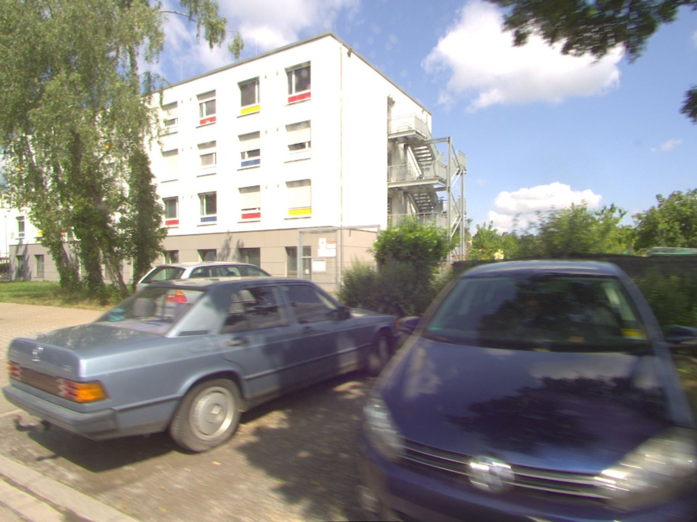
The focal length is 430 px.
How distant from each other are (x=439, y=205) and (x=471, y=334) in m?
23.9

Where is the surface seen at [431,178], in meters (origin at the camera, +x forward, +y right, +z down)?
(24.08, 4.67, -4.47)

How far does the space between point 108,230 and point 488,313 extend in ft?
39.1

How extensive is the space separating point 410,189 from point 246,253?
10.4 meters

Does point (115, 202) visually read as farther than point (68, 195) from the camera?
No

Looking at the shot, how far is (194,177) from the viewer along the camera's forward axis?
26.2m

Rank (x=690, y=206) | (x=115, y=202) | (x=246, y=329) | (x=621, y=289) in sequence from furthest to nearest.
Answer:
1. (x=690, y=206)
2. (x=115, y=202)
3. (x=246, y=329)
4. (x=621, y=289)

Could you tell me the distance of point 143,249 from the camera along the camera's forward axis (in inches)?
574

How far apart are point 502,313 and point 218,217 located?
22.5 m

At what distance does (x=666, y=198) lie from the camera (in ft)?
60.8

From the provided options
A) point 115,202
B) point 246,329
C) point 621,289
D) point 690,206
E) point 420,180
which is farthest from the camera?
point 420,180

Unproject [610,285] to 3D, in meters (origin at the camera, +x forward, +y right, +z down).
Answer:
(2.89, 1.82, 0.16)

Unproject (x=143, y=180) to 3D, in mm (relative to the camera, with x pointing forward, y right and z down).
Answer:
(14347, -6692, -2518)

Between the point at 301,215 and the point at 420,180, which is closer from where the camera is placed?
the point at 301,215

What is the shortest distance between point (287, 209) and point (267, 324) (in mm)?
18406

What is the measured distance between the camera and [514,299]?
12.5 feet

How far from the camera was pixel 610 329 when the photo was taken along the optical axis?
336 cm

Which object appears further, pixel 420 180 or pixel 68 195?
pixel 420 180

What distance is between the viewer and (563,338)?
3491mm

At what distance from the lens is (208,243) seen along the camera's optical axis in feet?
83.2

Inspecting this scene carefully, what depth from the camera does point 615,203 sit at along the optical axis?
28.9 m

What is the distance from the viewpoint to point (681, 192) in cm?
1931

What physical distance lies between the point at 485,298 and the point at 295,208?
1822 cm
